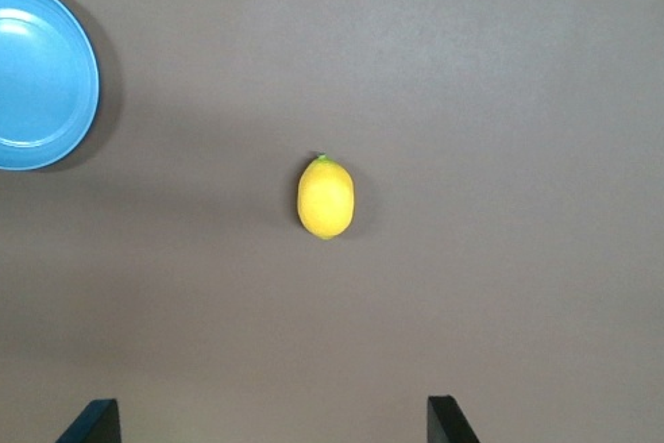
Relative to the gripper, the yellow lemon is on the right.
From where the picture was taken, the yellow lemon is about 52.7 cm away.
